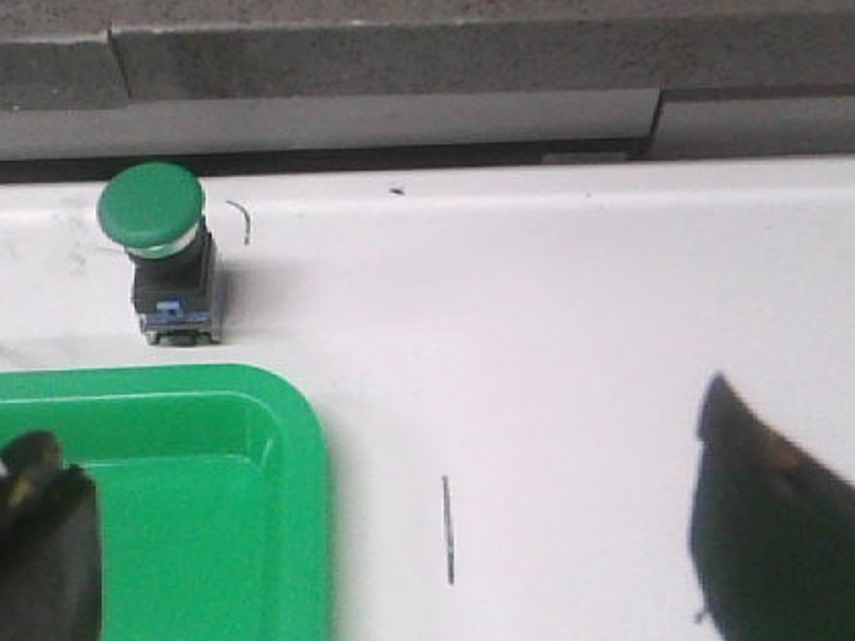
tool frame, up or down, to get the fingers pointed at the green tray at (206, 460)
Down.
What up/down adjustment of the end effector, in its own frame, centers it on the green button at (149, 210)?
Down by 5 centimetres.
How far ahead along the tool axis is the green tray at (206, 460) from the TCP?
Roughly 22 centimetres.
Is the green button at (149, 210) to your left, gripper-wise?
Yes.
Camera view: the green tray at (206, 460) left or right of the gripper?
Left.
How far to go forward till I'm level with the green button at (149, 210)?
Roughly 24 centimetres.
